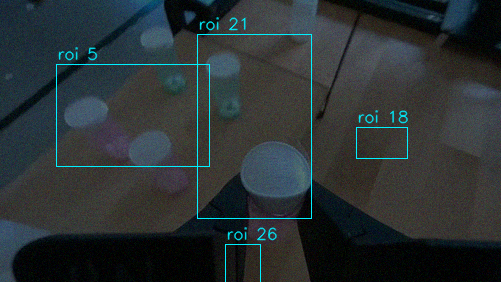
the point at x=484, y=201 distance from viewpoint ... 25.2 centimeters.
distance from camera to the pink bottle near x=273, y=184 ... 8.8 centimeters.
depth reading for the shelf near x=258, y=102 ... 25.6 centimeters.
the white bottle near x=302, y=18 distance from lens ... 34.1 centimeters.
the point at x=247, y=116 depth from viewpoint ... 24.6 centimeters.
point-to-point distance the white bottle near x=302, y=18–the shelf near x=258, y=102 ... 16.5 centimeters.
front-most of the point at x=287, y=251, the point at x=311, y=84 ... The point at x=287, y=251.
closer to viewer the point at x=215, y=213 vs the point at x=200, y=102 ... The point at x=215, y=213.
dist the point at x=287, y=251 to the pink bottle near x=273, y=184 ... 16.6 centimeters.
